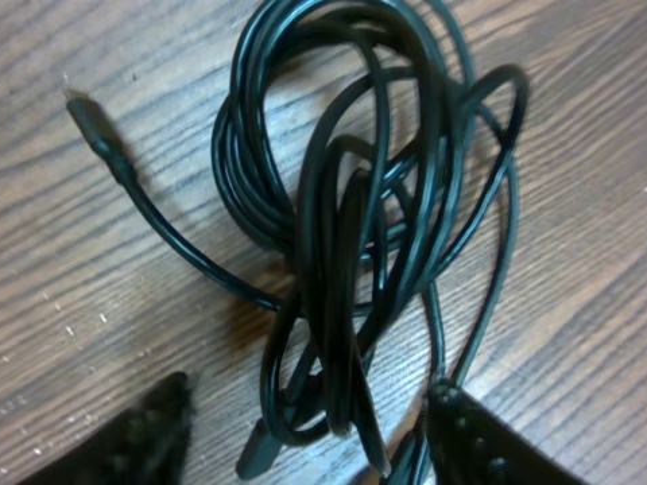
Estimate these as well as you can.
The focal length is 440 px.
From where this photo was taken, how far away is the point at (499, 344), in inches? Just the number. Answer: 7.3
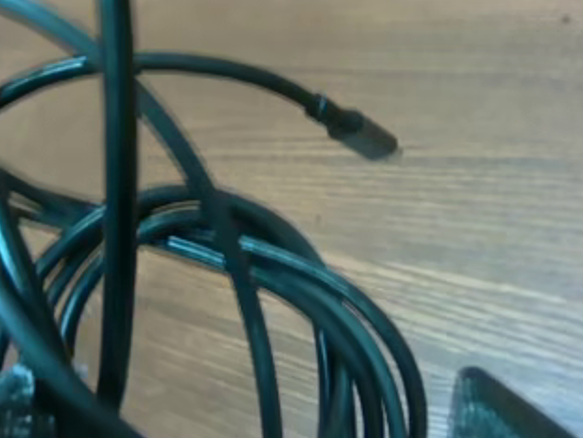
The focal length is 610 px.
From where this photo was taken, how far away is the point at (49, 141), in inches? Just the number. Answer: 24.3
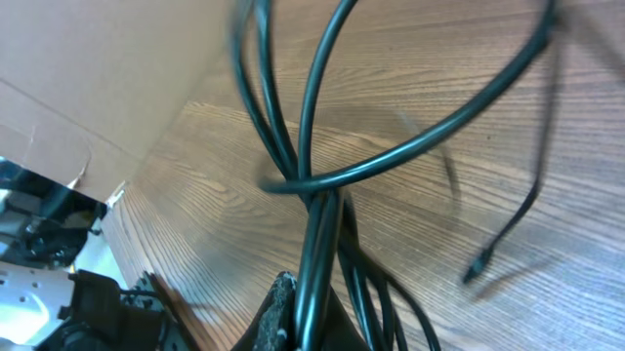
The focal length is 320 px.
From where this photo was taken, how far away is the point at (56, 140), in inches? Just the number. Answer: 30.7
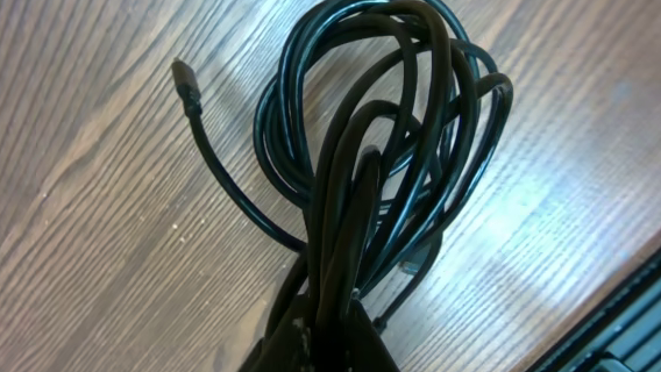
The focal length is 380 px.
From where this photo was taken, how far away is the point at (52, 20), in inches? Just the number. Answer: 8.9
